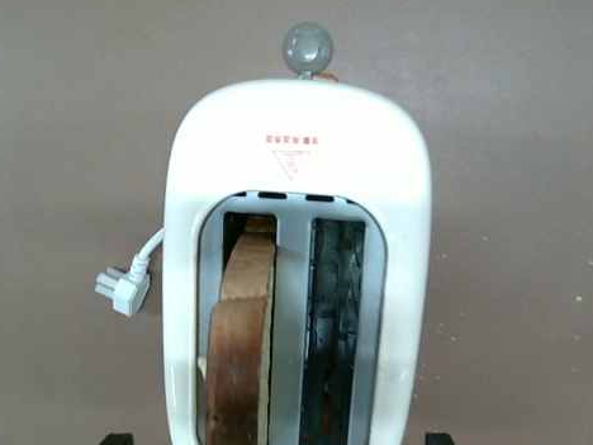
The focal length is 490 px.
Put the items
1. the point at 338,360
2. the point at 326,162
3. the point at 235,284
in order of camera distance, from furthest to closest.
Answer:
the point at 338,360, the point at 326,162, the point at 235,284

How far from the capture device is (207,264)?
0.777ft

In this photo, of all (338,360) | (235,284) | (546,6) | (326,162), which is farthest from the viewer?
(546,6)

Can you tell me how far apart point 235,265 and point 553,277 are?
0.29m

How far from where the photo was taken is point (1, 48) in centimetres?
38.9

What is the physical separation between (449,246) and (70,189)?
0.31 metres

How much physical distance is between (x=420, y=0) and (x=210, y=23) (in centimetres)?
15.3

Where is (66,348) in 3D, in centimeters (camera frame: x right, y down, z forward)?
(-19.9, 10.9, 42.3)

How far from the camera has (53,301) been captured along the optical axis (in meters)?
0.42

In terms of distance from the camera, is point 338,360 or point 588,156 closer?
point 338,360

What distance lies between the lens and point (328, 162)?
0.22m

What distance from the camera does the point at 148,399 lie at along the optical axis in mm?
424

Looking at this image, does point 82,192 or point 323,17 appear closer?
point 323,17

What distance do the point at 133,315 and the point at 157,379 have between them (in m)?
0.06

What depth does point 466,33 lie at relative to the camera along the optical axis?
36.0cm

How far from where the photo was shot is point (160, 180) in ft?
1.29

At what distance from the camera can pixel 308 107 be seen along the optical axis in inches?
8.71

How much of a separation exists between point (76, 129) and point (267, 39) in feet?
0.54

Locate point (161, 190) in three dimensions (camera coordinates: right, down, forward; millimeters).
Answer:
(-107, -24, 395)

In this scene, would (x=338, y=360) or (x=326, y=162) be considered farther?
(x=338, y=360)

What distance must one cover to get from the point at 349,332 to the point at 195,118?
0.411 ft

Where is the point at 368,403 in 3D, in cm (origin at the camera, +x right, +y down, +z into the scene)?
(3.6, 9.1, 23.9)

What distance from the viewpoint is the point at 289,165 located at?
0.22 metres
